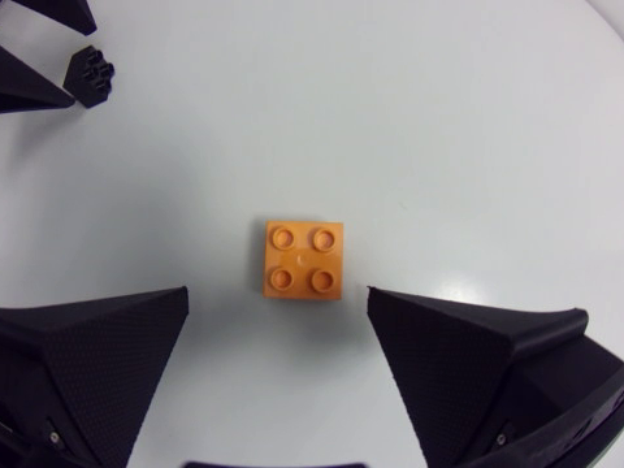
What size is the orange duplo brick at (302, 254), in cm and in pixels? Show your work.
Real size ≈ 3.0 cm
Edges: (301, 297), (304, 222)
Apparent size = √((304 - 301)² + (297 - 222)²) = 75 px
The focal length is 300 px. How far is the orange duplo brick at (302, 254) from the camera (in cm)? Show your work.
Depth = focal length × real size / apparent size = 300 × 3.0 / 75 = 12.0 cm
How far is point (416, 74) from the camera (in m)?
0.151
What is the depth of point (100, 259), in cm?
14.6
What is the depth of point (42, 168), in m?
0.165
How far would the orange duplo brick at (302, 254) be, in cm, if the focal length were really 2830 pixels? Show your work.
Depth = focal length × real size / apparent size = 2830 × 3.0 / 75 = 113.2 cm
